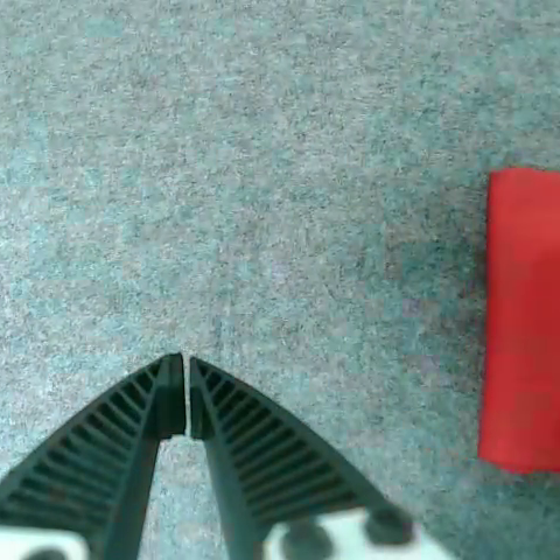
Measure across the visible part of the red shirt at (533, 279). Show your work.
Physical size ~ 15.0 cm
Endpoints: (533, 169), (533, 471)
Apparent size = 471 - 169 = 302 px
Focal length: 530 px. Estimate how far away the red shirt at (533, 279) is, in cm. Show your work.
Depth = focal length * physical size / apparent size = 530 * 15.0 / 302 = 26.3 cm
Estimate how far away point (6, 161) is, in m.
0.358
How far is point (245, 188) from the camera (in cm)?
32.0
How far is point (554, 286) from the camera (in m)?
0.259
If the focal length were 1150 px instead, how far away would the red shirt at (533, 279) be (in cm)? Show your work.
Depth = focal length * physical size / apparent size = 1150 * 15.0 / 302 = 57.1 cm
